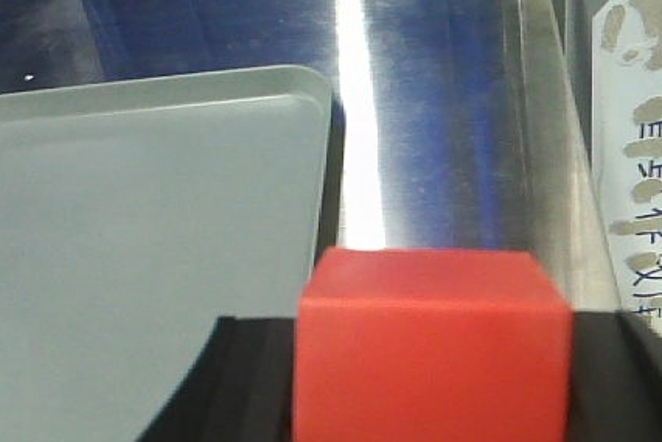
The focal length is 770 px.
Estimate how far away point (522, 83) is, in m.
0.436
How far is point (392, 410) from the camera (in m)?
0.092
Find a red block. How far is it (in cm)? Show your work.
Position in the image: (432, 382)
Edges: (294, 402), (566, 405)
Apparent size = √((566 − 294)² + (405 − 402)²) = 272 px
True size ≈ 3.3 cm
Distance from the camera = focal length × true size / apparent size = 770 × 3.3 / 272 = 9.3 cm
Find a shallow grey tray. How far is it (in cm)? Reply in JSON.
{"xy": [104, 218], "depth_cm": 39.7}
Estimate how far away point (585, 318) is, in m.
0.112
